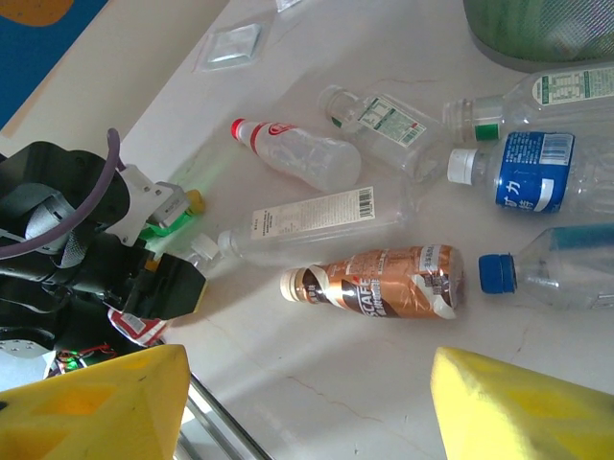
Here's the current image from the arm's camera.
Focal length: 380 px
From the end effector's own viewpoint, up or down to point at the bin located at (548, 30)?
up
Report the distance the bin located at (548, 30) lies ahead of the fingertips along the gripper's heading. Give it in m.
0.308
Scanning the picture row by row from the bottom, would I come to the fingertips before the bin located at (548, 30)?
yes
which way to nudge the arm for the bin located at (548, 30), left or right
right
